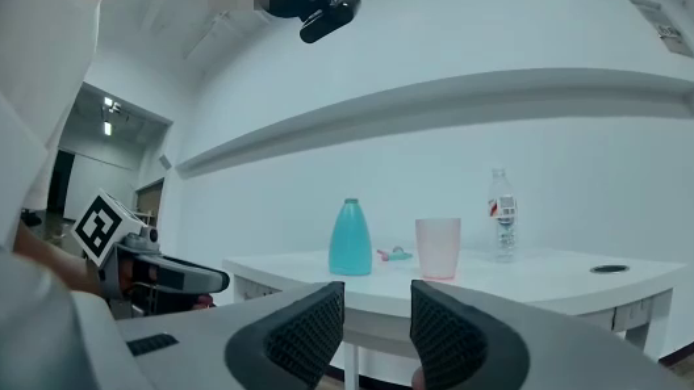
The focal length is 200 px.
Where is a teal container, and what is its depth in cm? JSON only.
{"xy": [348, 256], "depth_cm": 33.1}
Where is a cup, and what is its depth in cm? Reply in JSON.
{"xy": [437, 235], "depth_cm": 28.5}
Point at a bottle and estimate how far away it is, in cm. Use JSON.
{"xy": [501, 196], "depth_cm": 41.0}
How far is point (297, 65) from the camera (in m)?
1.253
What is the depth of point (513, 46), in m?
0.681
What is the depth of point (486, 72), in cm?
71.5
